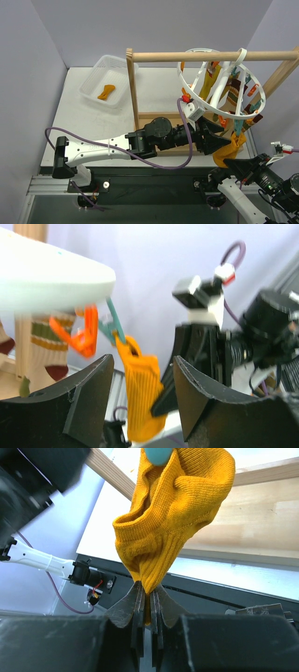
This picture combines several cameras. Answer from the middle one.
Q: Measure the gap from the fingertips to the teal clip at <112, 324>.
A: About 6.7 centimeters
